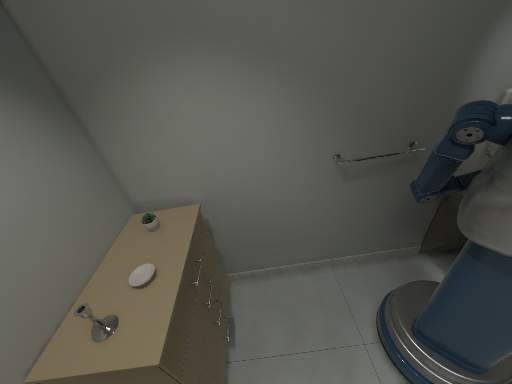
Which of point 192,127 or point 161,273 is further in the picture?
point 192,127

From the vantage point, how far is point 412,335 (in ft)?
3.651

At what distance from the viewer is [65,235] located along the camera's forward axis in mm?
873

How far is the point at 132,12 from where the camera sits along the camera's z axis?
0.816 m

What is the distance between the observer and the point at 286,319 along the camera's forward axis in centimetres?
154.6

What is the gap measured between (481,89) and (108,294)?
2.033m

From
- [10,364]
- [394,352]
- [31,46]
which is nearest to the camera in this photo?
[10,364]

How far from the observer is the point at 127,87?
3.159 feet

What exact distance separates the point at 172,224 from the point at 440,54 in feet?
5.194

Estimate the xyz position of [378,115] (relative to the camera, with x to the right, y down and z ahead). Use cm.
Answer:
(66.1, -41.3, 111.1)

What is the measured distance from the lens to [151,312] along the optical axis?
766 millimetres

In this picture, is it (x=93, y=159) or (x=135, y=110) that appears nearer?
(x=135, y=110)

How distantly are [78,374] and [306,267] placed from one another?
155.7 centimetres

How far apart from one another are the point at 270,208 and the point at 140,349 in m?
0.984

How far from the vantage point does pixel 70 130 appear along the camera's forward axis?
0.978 meters

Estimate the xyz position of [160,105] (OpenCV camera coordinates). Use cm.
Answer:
(-47.1, -42.6, 101.6)

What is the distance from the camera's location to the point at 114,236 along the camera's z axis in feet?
3.759

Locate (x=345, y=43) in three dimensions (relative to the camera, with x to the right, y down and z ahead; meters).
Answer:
(0.399, -0.662, 0.918)

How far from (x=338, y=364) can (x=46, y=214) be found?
1.738m

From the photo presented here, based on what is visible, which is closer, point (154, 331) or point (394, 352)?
point (154, 331)

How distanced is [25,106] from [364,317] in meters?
2.185

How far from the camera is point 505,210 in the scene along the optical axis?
546mm

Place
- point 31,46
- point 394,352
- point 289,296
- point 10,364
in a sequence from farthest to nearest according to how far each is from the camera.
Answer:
point 289,296 → point 394,352 → point 31,46 → point 10,364
